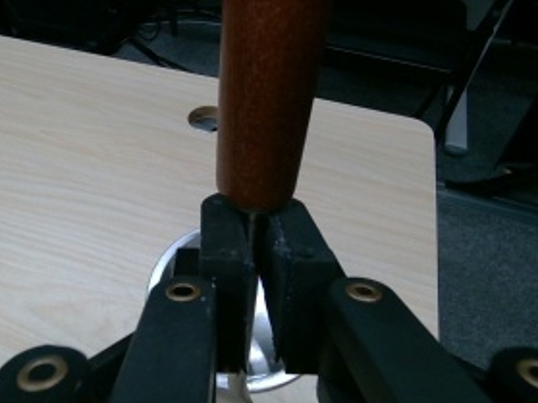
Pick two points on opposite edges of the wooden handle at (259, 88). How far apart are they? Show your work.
True span ≈ 1.8 cm
Edges: (219, 87), (312, 91)
Span in the image = √((312 − 219)² + (91 − 87)²) = 93 px
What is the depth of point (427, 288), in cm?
33.9
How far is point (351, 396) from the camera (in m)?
0.071
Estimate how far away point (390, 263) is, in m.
0.354
